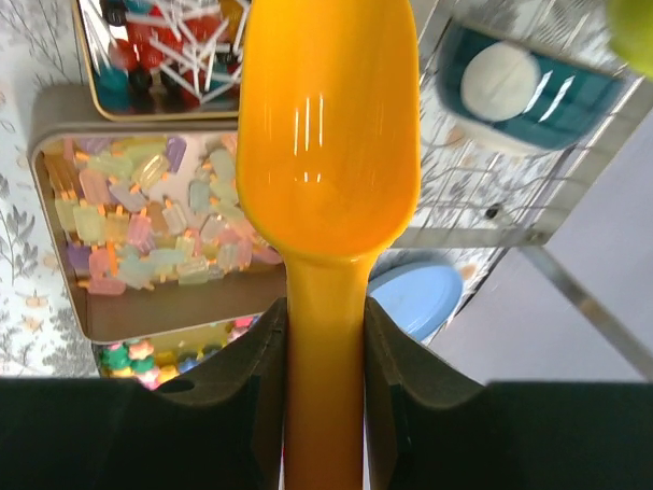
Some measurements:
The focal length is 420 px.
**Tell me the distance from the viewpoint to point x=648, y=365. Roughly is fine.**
~38 centimeters.

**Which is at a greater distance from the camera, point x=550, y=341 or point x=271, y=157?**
Point x=550, y=341.

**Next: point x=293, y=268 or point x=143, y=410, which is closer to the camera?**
Point x=143, y=410.

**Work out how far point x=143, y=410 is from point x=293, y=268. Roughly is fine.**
~7 centimeters.

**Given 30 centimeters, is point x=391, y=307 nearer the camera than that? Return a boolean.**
False

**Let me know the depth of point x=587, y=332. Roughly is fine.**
~55 centimeters.

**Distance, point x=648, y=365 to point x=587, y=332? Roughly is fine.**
~18 centimeters.

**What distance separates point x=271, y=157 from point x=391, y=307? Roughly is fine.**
~48 centimeters.

